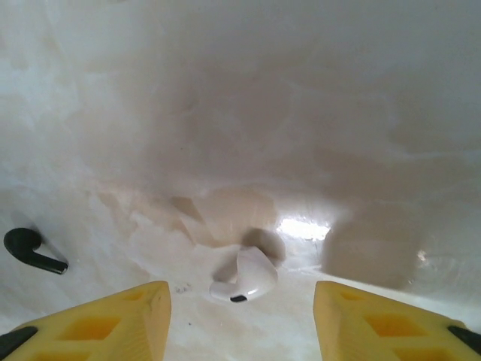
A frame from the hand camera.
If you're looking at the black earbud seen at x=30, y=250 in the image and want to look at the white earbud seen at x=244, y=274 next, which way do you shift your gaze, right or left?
right
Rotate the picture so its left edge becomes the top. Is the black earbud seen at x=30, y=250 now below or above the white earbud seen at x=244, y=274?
above
